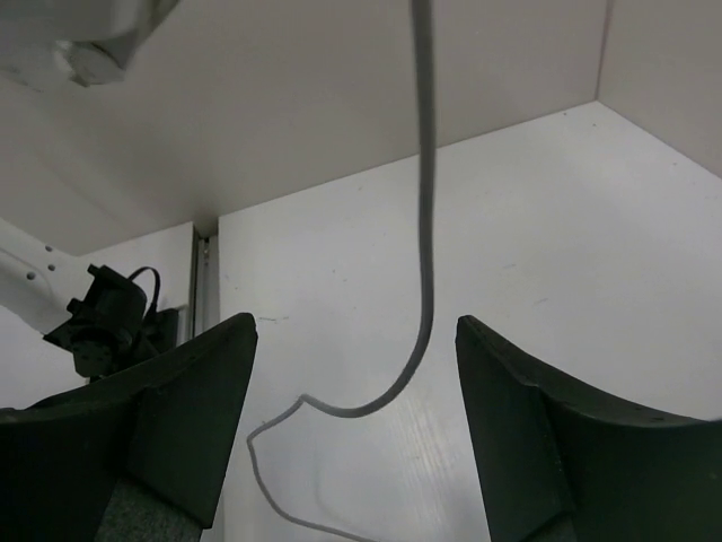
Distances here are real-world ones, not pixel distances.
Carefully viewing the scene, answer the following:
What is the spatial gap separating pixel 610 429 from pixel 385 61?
2.238 feet

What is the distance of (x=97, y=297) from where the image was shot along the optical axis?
42.5cm

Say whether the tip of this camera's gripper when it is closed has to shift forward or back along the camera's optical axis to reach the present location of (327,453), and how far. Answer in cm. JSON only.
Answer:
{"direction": "forward", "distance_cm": 27.9}

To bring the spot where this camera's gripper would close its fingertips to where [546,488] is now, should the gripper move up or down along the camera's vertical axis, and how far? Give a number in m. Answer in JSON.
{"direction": "down", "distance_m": 0.017}

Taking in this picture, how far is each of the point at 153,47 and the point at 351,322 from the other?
1.404 feet

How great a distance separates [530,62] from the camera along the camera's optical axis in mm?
716

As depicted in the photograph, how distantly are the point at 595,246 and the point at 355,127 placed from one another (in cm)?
39.5

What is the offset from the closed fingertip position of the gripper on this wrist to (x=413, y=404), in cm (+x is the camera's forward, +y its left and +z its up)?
(29.7, -4.9, -11.9)

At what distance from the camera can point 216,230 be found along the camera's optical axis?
75.2 cm

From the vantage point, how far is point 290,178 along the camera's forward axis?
2.404ft

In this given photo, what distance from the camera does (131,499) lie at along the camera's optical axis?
74 mm

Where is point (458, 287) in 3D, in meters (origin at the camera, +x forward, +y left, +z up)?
(0.543, -0.107, -0.024)

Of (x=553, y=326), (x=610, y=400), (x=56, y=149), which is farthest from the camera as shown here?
(x=56, y=149)

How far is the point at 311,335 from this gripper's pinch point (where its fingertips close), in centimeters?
39.4

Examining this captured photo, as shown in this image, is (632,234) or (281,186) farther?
(281,186)

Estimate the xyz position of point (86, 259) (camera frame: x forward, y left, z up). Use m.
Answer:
(0.720, 0.467, 0.014)

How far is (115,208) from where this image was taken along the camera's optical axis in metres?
0.688

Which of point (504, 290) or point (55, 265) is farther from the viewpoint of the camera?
point (504, 290)

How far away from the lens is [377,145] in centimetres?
73.8

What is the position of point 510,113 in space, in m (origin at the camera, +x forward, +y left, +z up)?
(0.768, -0.243, 0.269)

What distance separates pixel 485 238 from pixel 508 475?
521mm

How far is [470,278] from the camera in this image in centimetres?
55.0

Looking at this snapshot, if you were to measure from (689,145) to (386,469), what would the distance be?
23.93 inches

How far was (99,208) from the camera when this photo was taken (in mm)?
681

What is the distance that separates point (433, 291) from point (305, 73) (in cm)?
36.5

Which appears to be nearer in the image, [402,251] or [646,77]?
[402,251]

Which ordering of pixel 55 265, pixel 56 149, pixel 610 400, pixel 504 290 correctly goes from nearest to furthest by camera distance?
pixel 610 400 < pixel 55 265 < pixel 504 290 < pixel 56 149
